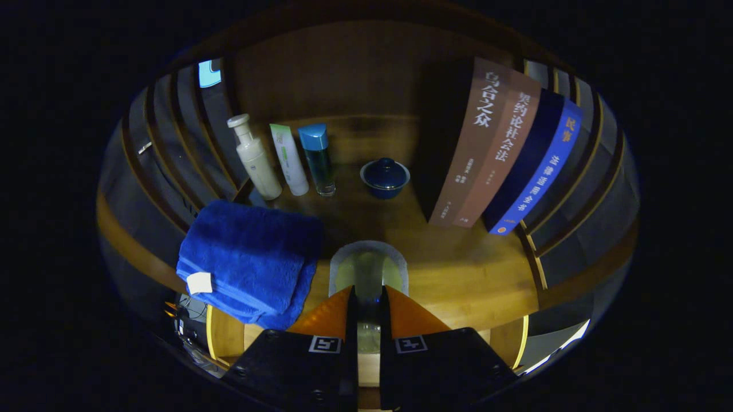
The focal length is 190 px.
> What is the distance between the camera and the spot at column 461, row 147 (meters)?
0.162 m.
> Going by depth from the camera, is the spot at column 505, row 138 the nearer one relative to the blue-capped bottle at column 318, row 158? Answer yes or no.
Yes.
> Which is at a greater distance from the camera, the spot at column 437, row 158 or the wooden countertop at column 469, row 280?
The spot at column 437, row 158.
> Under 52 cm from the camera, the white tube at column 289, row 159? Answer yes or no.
Yes.
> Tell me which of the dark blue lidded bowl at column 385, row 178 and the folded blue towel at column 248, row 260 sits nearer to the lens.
The folded blue towel.
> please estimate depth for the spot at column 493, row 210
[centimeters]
24.8 cm.
